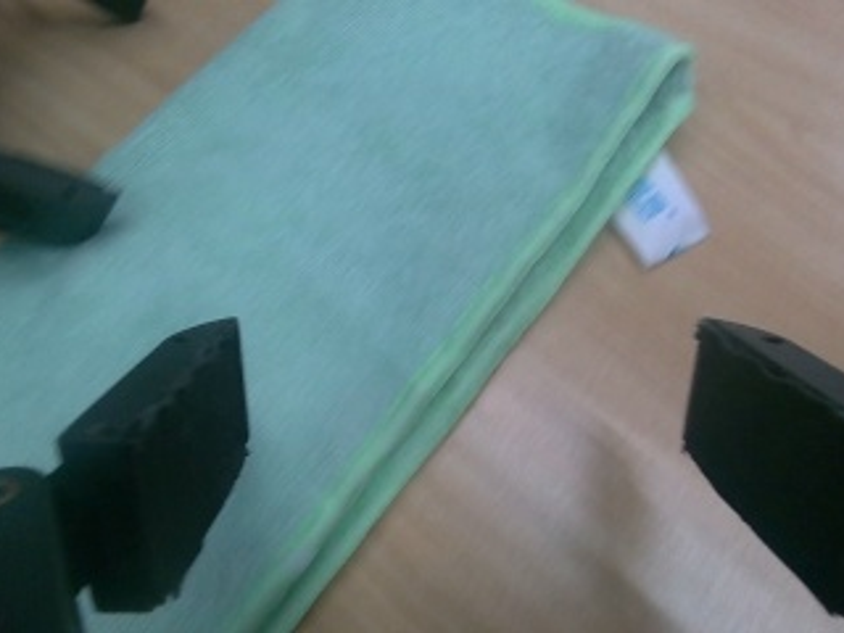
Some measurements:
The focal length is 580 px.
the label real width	2.3 centimeters
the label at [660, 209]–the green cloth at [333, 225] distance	8.6 centimeters
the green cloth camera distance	14.6 centimeters
